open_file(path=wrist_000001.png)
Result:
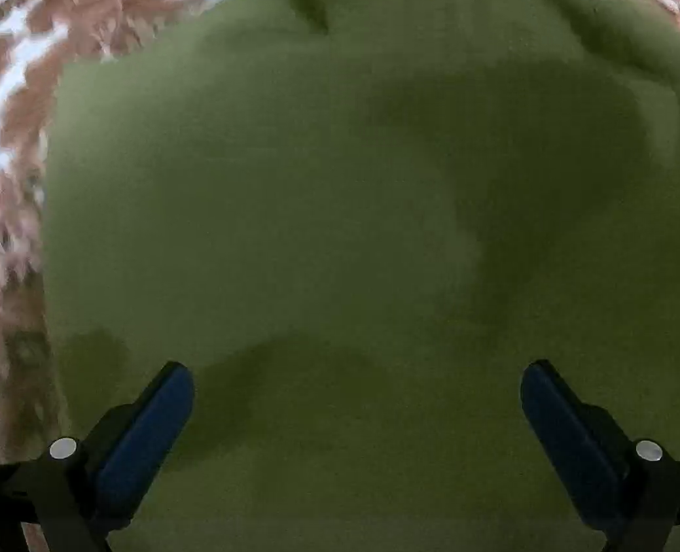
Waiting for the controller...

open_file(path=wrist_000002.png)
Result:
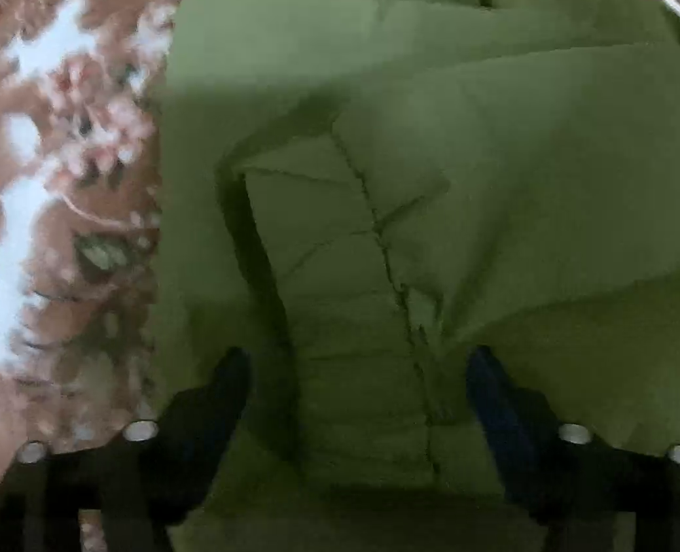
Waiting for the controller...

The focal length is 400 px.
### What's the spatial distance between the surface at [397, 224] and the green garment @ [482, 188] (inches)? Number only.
1.6

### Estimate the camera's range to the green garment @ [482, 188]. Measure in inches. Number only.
5.7

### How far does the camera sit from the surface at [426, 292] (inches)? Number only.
5.0

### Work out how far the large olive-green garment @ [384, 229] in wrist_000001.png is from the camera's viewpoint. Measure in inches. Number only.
6.3

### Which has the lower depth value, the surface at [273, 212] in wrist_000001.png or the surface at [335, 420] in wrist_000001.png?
surface at [335, 420] in wrist_000001.png

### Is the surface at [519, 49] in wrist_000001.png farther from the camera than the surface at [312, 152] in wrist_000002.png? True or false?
True.

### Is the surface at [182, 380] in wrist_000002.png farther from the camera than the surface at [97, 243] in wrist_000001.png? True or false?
False.

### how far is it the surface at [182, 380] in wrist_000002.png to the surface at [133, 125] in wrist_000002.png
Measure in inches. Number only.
5.2

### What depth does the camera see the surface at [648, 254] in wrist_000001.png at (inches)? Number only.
6.0

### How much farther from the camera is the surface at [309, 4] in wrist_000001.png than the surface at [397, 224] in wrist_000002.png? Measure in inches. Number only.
2.5

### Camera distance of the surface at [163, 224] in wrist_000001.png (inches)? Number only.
6.4

